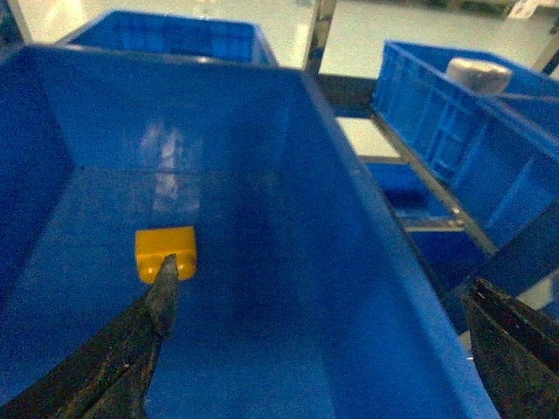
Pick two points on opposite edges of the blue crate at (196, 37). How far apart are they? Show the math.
Physical size ~ 33.3 cm
Opposite edges: (83, 26), (267, 45)
Apparent size = sqrt((267 - 83)**2 + (45 - 26)**2) = 185 px
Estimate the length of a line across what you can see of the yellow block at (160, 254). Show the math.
Physical size ~ 6.1 cm
Opposite edges: (136, 257), (195, 252)
Apparent size = sqrt((195 - 136)**2 + (257 - 252)**2) = 59 px
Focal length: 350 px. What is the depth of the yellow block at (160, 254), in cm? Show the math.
Distance = focal length * physical size / apparent size = 350 * 6.1 / 59 = 36.2 cm
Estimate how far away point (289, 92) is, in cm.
47.9
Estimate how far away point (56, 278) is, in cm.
37.6
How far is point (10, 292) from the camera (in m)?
0.355
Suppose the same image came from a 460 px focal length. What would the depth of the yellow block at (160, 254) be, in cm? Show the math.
Distance = focal length * physical size / apparent size = 460 * 6.1 / 59 = 47.6 cm
